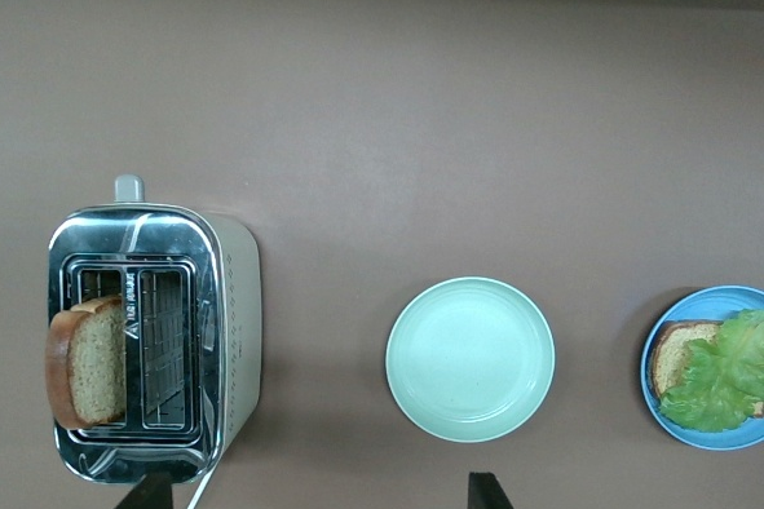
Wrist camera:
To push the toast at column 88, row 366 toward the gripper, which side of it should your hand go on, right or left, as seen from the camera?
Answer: left
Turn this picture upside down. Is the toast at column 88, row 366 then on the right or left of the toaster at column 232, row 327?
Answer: right
